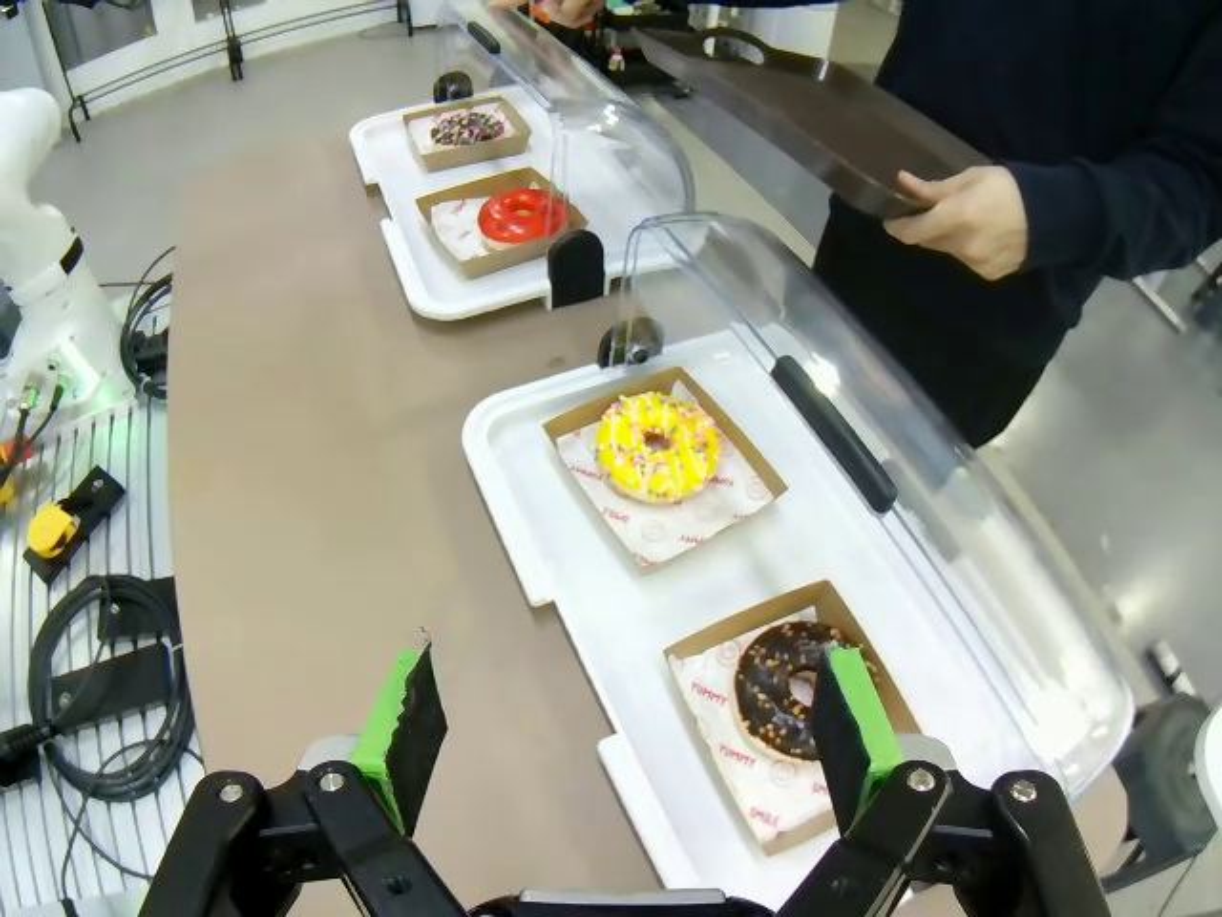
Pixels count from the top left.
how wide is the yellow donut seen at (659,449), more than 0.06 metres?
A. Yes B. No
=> A
